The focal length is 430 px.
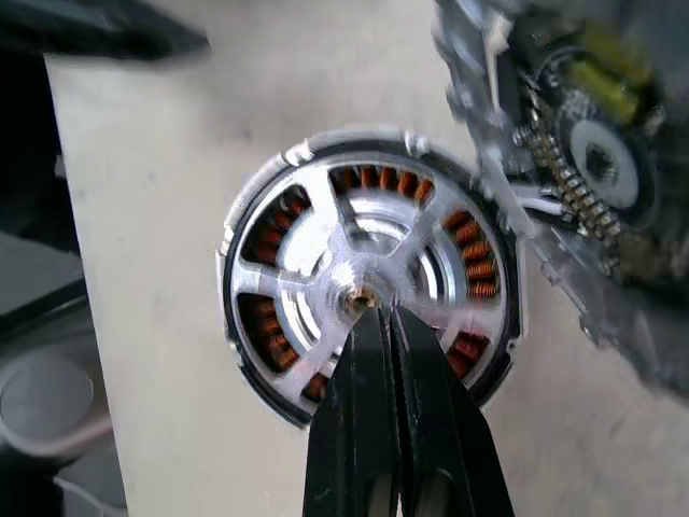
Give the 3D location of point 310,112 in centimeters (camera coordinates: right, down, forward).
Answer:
(-1.3, -6.1, 18.1)

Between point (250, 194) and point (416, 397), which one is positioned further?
point (250, 194)

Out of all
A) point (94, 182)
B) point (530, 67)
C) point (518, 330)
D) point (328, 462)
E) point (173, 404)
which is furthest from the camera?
point (94, 182)

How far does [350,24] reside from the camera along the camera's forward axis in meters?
0.190

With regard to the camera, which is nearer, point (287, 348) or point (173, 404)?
point (287, 348)

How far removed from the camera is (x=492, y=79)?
0.296 feet

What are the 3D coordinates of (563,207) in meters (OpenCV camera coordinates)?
(0.044, -0.010, 0.085)

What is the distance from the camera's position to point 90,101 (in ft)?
0.679

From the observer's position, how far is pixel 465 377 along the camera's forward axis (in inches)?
4.10

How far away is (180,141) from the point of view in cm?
19.0

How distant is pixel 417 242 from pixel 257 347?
0.159 feet

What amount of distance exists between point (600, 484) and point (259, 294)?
0.375 feet

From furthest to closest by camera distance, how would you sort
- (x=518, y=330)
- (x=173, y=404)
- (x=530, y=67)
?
(x=173, y=404), (x=518, y=330), (x=530, y=67)

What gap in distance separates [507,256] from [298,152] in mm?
59

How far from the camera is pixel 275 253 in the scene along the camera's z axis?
0.113 metres

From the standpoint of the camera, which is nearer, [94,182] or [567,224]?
[567,224]

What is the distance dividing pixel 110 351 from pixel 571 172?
6.69 inches

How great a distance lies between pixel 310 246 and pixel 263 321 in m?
0.024

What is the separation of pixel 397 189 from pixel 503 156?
0.088ft

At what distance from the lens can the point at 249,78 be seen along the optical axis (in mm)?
192

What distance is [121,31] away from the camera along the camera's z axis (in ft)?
0.350

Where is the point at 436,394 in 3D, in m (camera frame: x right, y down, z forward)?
(0.015, 0.023, 0.070)

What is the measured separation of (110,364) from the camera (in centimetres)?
16.7
